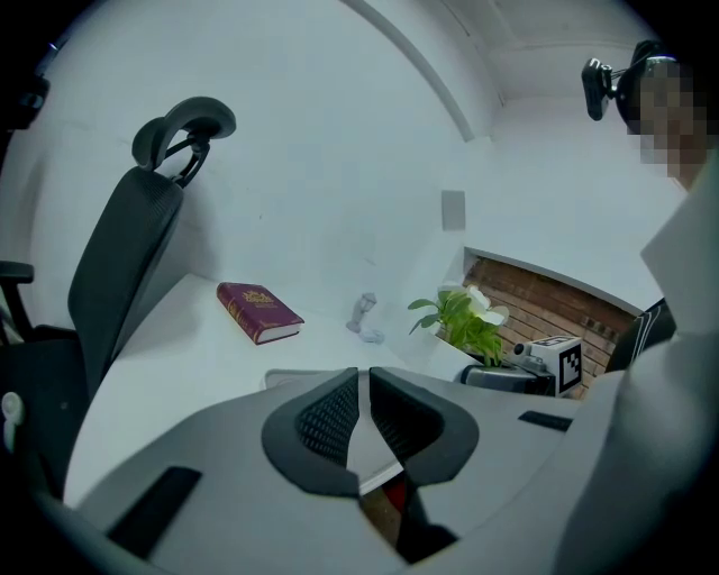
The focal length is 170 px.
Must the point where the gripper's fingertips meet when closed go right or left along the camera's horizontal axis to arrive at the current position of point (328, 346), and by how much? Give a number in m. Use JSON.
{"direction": "left", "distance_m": 0.106}

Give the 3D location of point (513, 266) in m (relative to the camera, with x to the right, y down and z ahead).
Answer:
(0.836, -0.109, 0.733)

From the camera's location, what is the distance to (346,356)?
502 mm

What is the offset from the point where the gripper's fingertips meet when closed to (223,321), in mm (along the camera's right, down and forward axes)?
(-334, 30, 225)

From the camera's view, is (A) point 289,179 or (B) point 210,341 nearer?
(B) point 210,341

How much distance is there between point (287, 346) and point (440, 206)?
0.993 m

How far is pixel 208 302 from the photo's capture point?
1.177 feet

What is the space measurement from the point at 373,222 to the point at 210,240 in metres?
0.598

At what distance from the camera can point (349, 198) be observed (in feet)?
1.958

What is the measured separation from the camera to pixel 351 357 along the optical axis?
50.7 cm

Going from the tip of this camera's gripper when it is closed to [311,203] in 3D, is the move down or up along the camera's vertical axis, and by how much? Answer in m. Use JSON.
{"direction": "up", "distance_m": 0.340}

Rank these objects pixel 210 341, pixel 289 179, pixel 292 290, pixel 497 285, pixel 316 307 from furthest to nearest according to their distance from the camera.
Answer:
pixel 497 285
pixel 316 307
pixel 292 290
pixel 289 179
pixel 210 341

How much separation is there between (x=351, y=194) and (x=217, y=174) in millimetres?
454

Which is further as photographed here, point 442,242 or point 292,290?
point 442,242

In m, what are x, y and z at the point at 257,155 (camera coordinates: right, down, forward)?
(-0.312, -0.401, 0.393)

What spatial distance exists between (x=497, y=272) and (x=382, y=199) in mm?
747

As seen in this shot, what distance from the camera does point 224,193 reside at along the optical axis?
38.9 centimetres

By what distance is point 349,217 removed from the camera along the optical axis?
0.626 m

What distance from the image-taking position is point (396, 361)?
645 millimetres

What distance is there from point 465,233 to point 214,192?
1116 millimetres

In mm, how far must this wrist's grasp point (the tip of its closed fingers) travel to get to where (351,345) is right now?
506

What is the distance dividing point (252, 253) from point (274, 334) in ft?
0.971

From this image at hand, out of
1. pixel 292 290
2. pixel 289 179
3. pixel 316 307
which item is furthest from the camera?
pixel 316 307

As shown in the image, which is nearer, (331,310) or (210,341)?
(210,341)

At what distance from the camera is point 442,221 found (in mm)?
895

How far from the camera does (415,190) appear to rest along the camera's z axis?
72.9 centimetres

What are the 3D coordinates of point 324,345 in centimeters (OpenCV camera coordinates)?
(-11.0, 17.9, 49.4)
